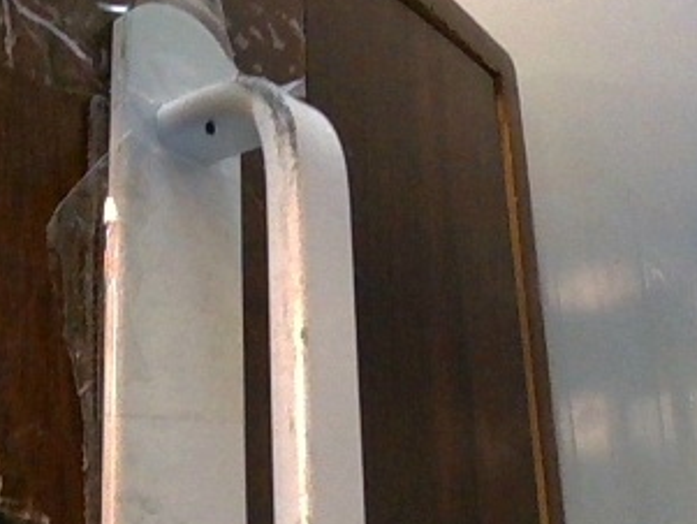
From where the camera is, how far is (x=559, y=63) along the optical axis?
0.33 m

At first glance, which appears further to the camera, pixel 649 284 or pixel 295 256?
pixel 649 284

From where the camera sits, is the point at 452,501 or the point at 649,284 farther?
the point at 649,284

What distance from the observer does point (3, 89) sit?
0.14m

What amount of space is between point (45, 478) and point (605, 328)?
203 mm

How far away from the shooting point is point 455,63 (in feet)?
0.95

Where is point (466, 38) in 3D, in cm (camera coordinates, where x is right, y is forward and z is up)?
(3.7, 29.7, 6.9)

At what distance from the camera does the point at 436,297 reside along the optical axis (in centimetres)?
24.2

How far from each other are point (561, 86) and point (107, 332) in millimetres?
222

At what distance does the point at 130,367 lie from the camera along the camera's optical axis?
0.469 ft

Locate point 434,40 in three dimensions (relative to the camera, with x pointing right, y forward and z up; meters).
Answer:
(0.026, 0.279, 0.064)

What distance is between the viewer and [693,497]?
0.26 metres

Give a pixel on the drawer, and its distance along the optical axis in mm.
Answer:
(33,214), 140 mm

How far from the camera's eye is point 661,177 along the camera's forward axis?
292 millimetres

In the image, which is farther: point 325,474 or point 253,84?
point 253,84

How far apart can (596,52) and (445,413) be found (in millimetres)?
151

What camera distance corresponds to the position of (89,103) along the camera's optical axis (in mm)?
155

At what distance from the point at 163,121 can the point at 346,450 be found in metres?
0.07
